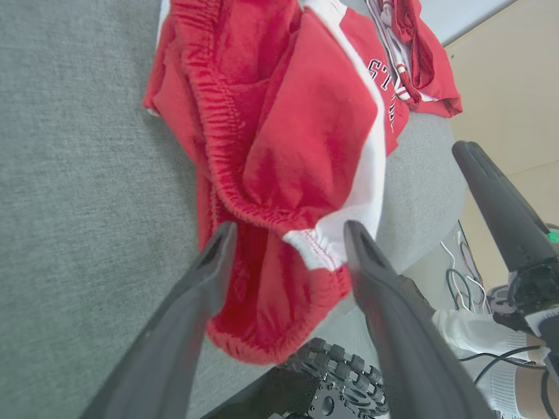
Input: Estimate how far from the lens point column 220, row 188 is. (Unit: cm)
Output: Roughly 12.3 centimeters
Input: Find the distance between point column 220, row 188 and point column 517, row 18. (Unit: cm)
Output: Roughly 138.4 centimeters
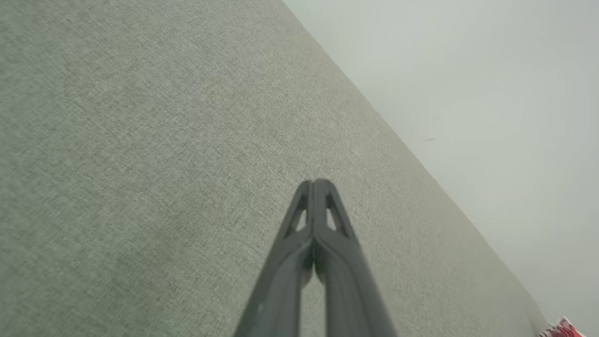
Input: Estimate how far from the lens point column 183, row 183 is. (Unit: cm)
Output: Roughly 17.0 centimeters
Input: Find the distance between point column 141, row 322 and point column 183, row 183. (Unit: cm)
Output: Roughly 6.9 centimeters
